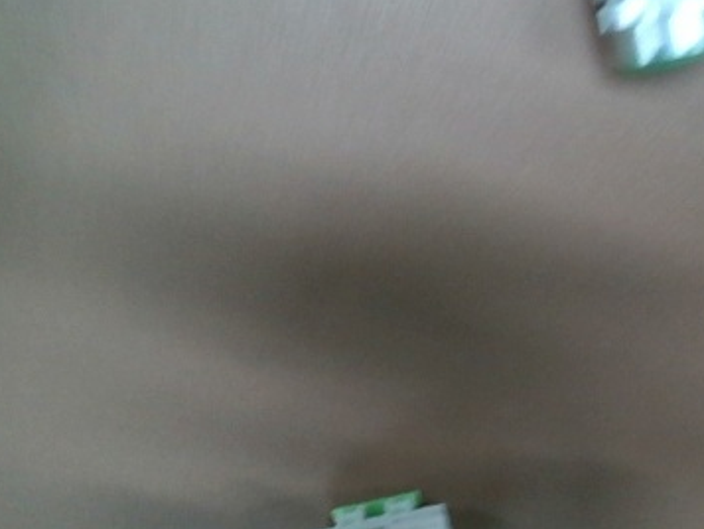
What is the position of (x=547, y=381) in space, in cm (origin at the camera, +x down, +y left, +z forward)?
(3.0, -5.1, 19.3)

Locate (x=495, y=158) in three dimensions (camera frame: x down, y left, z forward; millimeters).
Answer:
(-25, -35, 181)

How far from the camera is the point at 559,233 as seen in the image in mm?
184

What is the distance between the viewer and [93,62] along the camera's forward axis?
0.180 meters

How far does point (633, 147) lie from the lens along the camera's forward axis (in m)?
0.178

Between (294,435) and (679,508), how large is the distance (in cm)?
10.8

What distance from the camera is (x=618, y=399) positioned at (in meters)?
0.193

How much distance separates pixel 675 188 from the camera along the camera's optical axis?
18.0 centimetres

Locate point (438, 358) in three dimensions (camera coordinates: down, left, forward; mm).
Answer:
(24, -22, 193)

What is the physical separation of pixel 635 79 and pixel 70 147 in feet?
0.433

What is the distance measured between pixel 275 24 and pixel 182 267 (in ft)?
0.200

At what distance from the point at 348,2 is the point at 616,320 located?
10.1 cm

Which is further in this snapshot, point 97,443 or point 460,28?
point 97,443

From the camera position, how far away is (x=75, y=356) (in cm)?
19.7

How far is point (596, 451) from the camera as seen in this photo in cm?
19.7

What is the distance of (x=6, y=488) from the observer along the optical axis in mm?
206

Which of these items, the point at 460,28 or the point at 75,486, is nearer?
the point at 460,28

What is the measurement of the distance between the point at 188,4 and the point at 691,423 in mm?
162

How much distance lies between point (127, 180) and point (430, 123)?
0.072 m

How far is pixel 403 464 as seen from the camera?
0.201m

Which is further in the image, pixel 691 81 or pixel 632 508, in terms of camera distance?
pixel 632 508
